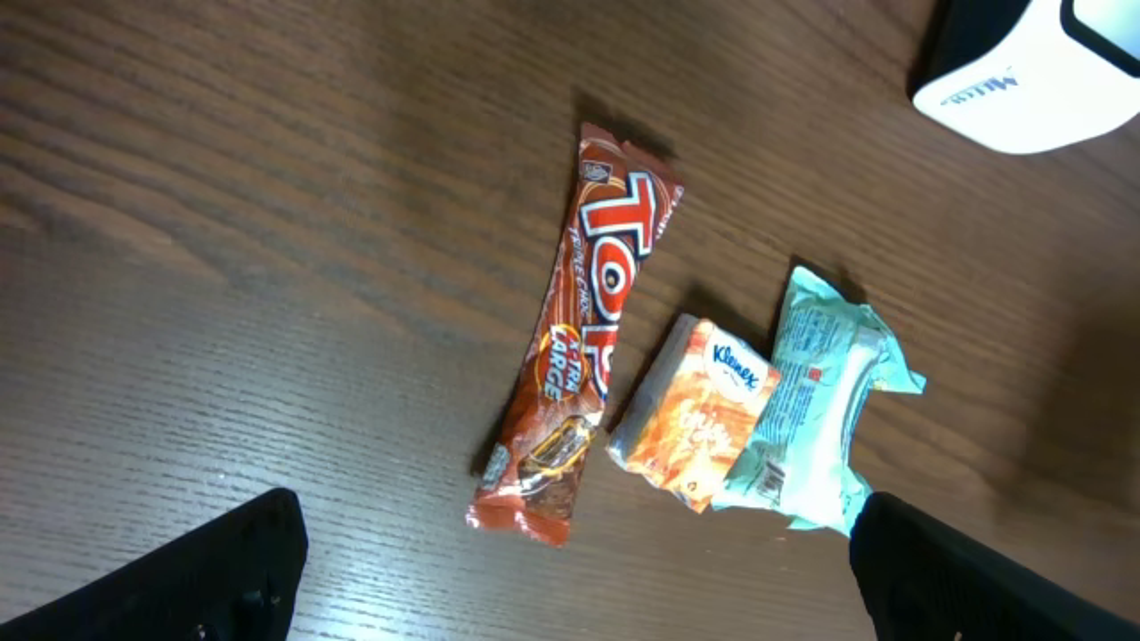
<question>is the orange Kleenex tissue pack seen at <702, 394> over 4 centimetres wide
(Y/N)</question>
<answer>Y</answer>
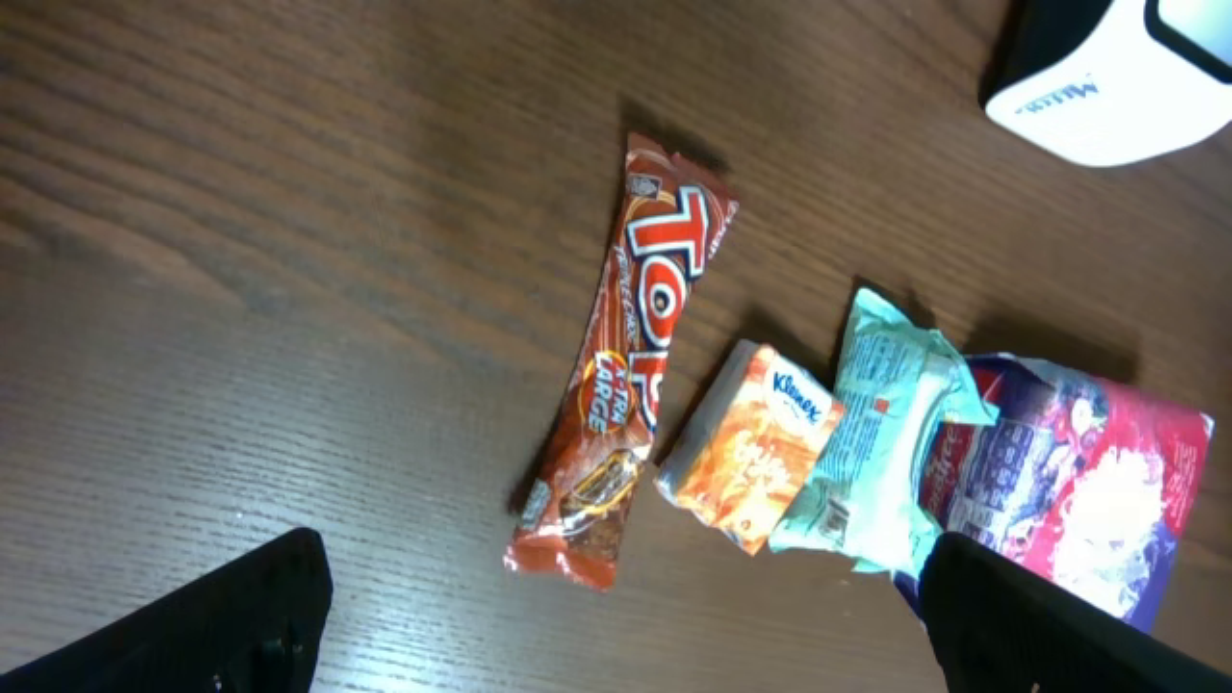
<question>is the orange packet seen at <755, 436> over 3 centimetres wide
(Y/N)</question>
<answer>Y</answer>
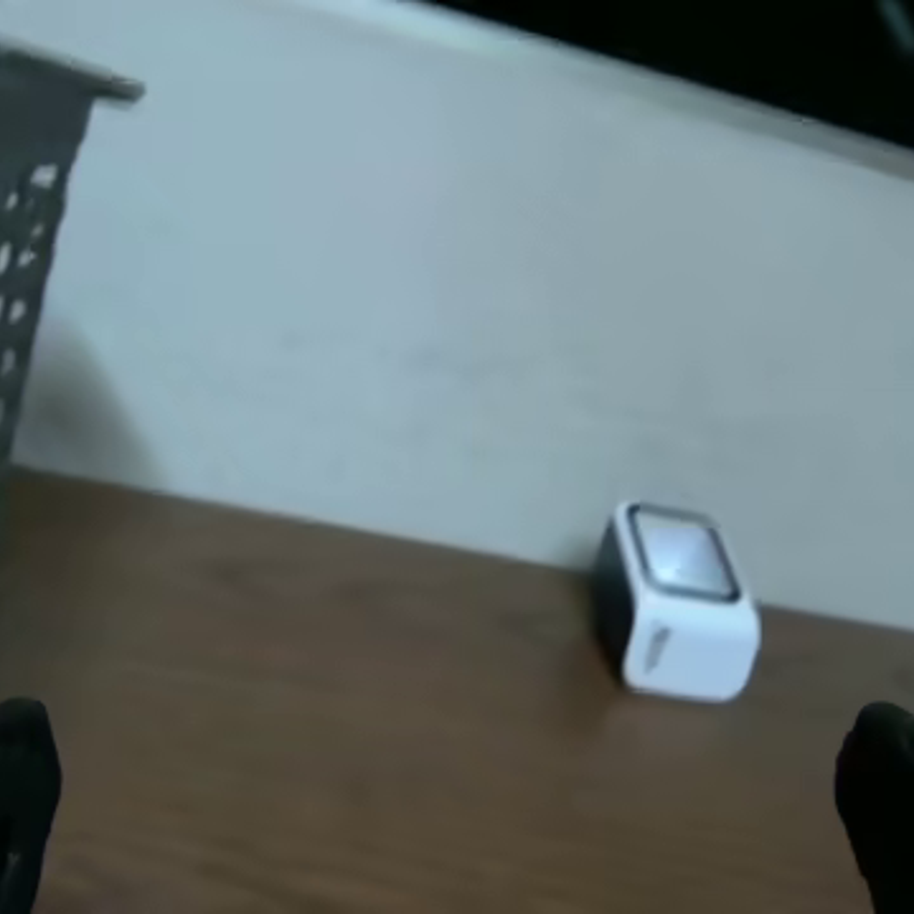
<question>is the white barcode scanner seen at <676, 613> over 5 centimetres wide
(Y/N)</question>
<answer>Y</answer>
